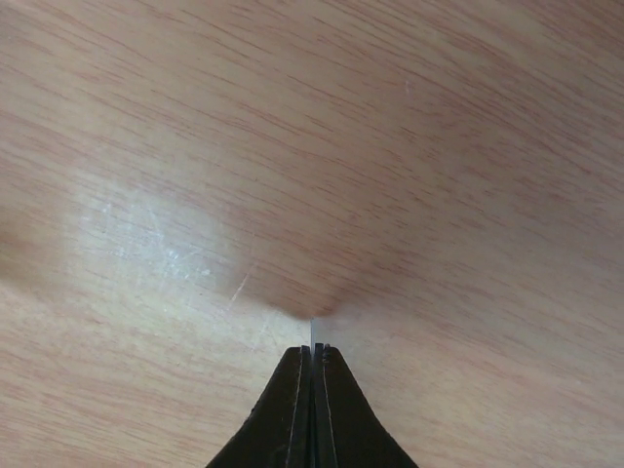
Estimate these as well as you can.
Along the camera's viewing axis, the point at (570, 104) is 9.0 centimeters out.
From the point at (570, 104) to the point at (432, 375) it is 8.3 centimeters.
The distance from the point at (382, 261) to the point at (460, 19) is 6.0 centimeters.
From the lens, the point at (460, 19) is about 8.4 centimeters away.
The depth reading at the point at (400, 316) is 11.0 centimeters.
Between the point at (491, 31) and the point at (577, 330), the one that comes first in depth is the point at (491, 31).
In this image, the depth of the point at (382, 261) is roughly 10.4 centimeters.
